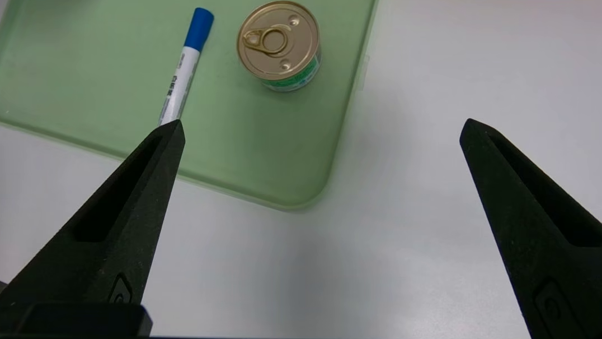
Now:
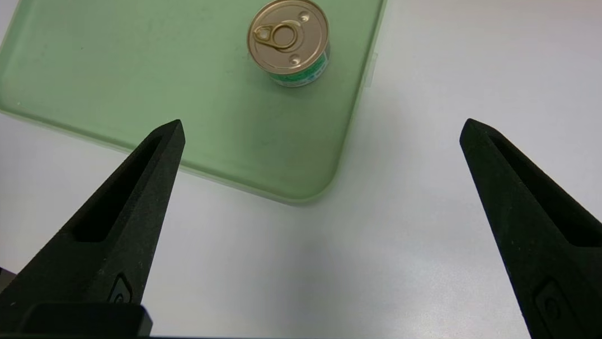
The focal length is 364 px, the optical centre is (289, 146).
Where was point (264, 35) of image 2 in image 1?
[254, 39]
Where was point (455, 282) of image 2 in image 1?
[450, 286]
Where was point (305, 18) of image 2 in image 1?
[295, 22]
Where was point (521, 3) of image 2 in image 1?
[513, 3]
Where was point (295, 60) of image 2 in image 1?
[285, 65]
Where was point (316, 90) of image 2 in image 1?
[308, 94]
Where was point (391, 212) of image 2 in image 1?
[385, 217]
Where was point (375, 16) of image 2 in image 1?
[367, 18]
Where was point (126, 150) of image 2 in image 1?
[117, 158]
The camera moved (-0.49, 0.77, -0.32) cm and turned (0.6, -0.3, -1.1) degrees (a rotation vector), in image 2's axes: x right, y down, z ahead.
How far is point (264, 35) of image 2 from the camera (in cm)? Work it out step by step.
Match in image 1: (254, 39)
Lens distortion: small
Corrected for the turn = (254, 39) rotated by (-0.6, 0.3, 1.1) degrees = (258, 43)
Shift in y = 43 − 35 = 8 px, too small to triangulate
Estimated depth ≈ 29.2 cm
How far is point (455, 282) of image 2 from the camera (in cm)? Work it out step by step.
Match in image 1: (450, 286)
Lens distortion: small
Corrected for the turn = (450, 286) rotated by (-0.6, 0.3, 1.1) degrees = (450, 294)
Shift in y = 294 − 282 = 12 px
Pixels from centre = 294 − 146 = 148 px
Depth = (focal length × move down − pixels from centre × move ahead) / shift = (364 × 0.77 − 148 × (-0.32)) / 12 = (280.28 − (-47.36)) / 12 = 327.64 / 12 = 27.3 cm
